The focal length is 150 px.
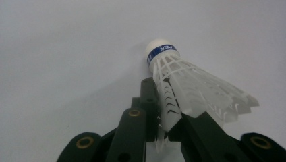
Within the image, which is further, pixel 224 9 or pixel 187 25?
pixel 224 9

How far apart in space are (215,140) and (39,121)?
0.102m

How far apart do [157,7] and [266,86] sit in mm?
145

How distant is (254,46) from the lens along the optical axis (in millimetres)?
177

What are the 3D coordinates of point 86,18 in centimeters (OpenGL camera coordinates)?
(-5.2, 5.8, -13.4)

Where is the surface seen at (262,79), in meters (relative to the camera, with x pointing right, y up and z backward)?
(0.129, 0.002, -0.157)

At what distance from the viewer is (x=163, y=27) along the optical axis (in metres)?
0.152

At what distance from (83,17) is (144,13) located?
2.40 inches

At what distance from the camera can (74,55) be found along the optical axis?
11.7cm

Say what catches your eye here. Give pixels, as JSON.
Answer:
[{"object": "shuttlecock", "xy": [189, 87]}]

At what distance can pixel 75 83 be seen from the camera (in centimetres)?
10.8

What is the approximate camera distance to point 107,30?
0.438ft

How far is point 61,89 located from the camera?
4.10 inches

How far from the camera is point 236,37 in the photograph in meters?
0.175

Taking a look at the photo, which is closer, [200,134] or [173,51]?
[200,134]

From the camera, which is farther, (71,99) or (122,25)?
(122,25)

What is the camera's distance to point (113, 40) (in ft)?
0.430
